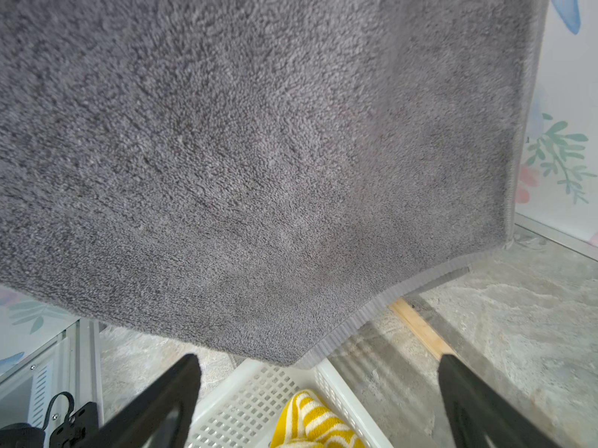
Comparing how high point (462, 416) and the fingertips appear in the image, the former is lower.
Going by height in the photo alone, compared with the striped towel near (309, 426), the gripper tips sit higher.
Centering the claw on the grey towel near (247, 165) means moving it 1.5 in left and 2.3 in up.
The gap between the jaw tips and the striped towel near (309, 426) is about 9.3 in.
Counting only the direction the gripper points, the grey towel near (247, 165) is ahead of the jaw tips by 2.2 in.
